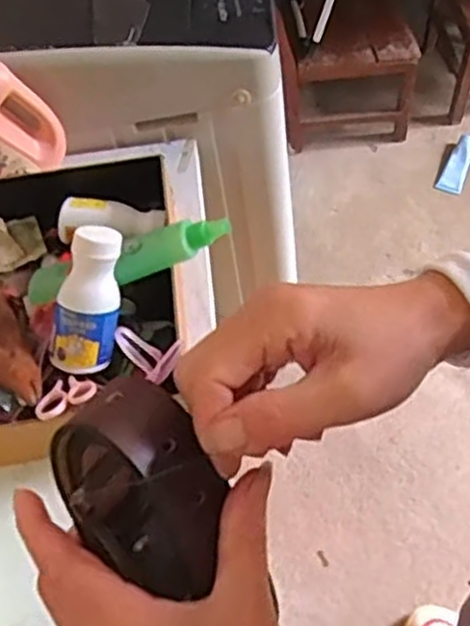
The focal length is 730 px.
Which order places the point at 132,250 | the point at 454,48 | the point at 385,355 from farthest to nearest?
the point at 454,48, the point at 132,250, the point at 385,355

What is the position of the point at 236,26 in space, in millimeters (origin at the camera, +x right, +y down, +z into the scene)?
(1, -331, 807)

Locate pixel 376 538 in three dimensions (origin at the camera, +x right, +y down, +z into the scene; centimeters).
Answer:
(24.9, 38.3, 134.9)

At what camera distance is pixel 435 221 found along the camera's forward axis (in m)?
1.65

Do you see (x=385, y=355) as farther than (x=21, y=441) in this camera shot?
No

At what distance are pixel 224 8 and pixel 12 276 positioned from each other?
38.7 centimetres

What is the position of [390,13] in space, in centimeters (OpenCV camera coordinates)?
(36.4, -69.7, 160.5)

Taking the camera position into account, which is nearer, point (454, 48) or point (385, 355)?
point (385, 355)

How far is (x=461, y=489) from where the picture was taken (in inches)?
53.14

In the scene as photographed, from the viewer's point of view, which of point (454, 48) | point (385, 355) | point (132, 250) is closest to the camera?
point (385, 355)

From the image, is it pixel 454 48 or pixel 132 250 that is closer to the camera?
pixel 132 250

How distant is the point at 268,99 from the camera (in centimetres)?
85.8

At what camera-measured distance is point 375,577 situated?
133.6cm

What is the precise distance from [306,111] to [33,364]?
119.3 centimetres

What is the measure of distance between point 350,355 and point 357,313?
0.02 meters

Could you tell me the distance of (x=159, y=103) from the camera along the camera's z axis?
32.79 inches

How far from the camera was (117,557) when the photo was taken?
34.6 cm

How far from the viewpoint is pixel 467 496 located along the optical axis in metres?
1.35

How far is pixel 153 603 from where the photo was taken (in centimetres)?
31.8

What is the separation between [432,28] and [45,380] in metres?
1.52

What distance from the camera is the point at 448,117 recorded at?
175.3 cm

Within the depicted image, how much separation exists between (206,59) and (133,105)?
0.11 meters

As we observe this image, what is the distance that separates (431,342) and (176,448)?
0.12m
